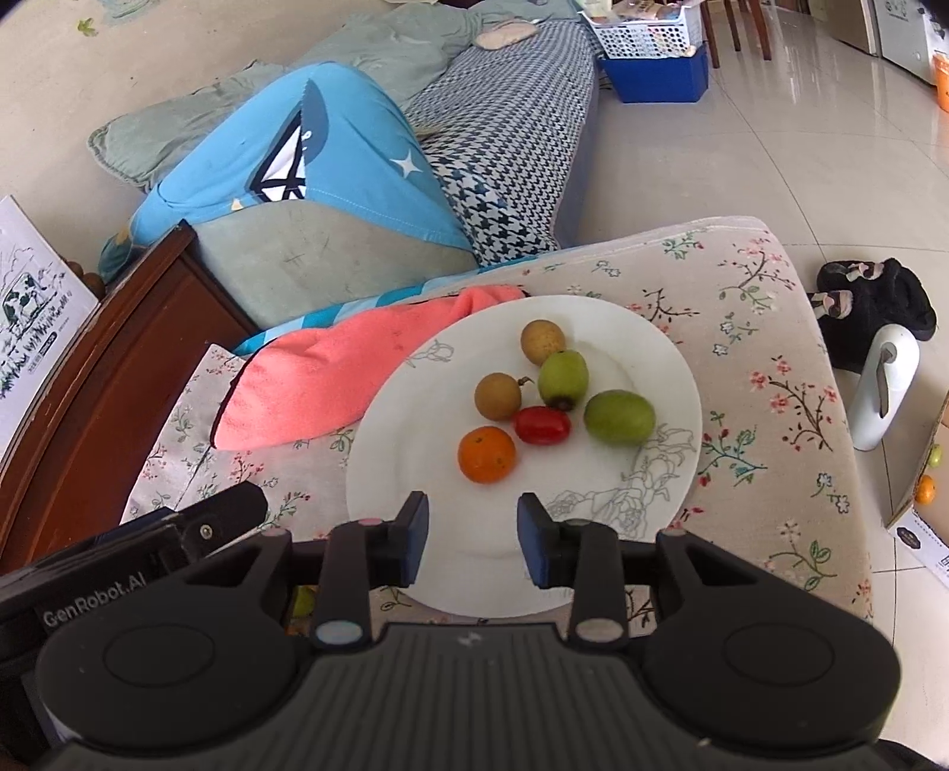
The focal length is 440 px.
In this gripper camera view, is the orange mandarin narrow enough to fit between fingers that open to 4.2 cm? yes
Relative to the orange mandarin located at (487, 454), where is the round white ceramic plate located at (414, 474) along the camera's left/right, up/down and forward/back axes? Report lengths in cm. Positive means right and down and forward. [-4.2, +1.7, +3.8]
